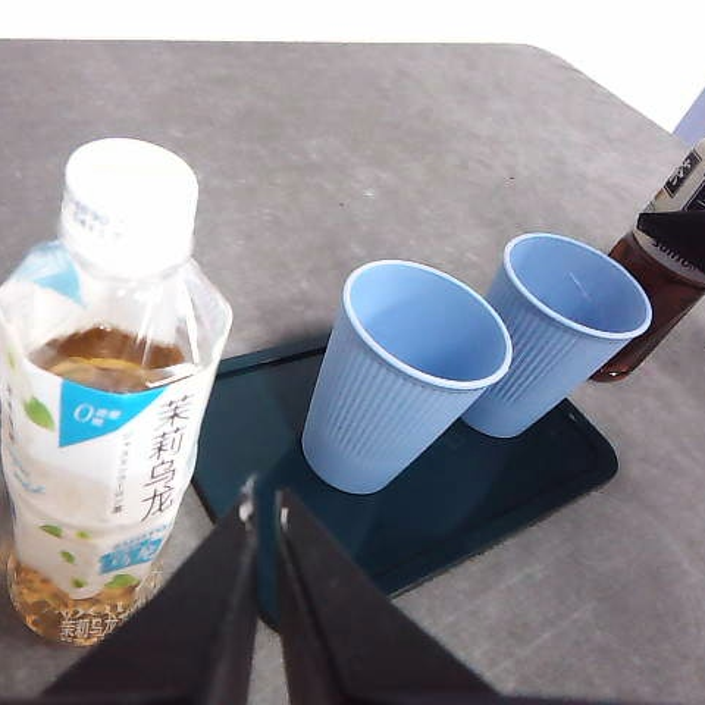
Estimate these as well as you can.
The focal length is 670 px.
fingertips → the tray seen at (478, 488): 30 centimeters
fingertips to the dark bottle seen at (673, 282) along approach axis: 29 centimeters
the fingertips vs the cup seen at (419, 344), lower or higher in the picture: lower
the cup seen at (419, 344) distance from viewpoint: 36 centimeters
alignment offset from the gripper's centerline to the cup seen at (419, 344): 8 centimeters to the right / 5 centimeters down
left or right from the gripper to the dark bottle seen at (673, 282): right
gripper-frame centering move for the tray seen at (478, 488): 12 centimeters to the right / 14 centimeters down
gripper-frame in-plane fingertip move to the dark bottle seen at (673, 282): 24 centimeters to the right / 3 centimeters down
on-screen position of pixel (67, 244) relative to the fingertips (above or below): above
